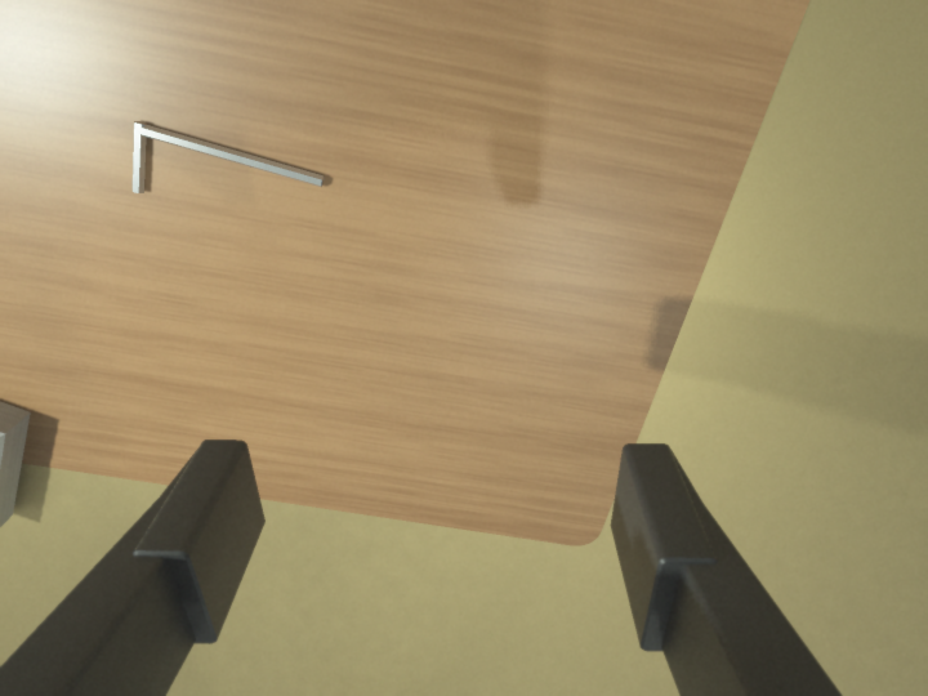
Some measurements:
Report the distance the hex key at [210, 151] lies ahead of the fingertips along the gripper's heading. Something like 0.121 meters.
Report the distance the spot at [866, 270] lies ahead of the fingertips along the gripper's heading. Something like 0.125 meters.
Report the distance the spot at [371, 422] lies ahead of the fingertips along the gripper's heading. Something like 0.121 meters.
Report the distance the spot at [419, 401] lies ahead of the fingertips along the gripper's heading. Something like 0.122 meters.
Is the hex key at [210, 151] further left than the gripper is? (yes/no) yes
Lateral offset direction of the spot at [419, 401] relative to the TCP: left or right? My answer: left.
